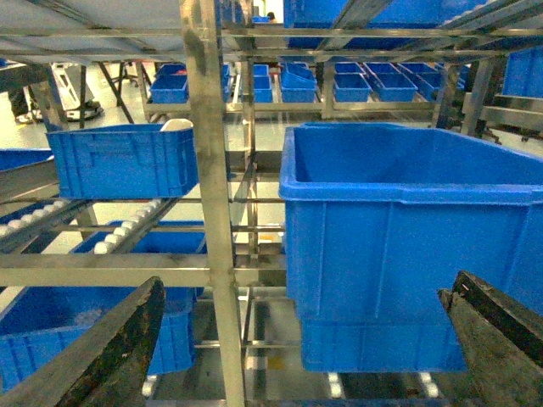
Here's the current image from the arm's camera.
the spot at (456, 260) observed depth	36.0 centimetres
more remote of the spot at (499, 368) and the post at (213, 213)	the post at (213, 213)
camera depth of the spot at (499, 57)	99.3 centimetres
